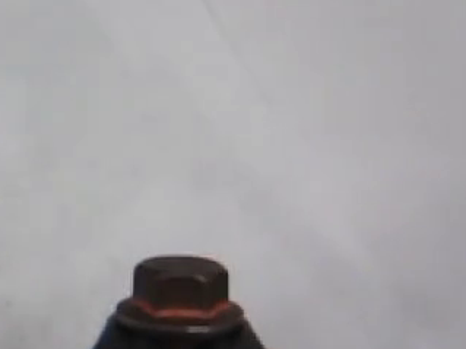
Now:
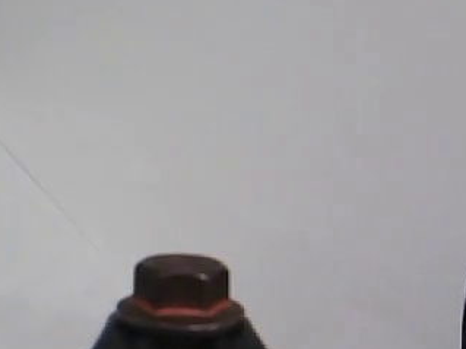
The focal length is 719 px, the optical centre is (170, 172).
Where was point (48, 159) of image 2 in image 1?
[258, 31]
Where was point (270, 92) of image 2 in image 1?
out of view
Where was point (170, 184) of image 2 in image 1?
[390, 78]
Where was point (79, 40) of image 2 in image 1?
out of view
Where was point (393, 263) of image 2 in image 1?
out of view
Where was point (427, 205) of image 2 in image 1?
out of view
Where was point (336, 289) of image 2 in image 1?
out of view
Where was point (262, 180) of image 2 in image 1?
out of view
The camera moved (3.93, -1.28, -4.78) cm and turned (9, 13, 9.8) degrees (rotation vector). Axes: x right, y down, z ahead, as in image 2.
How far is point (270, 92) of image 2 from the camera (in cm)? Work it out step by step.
Same point in image 1: out of view, so can't triangulate
Estimated depth ≈ 69.8 cm
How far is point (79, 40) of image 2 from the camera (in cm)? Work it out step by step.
Same point in image 1: out of view, so can't triangulate
Estimated depth ≈ 76.3 cm
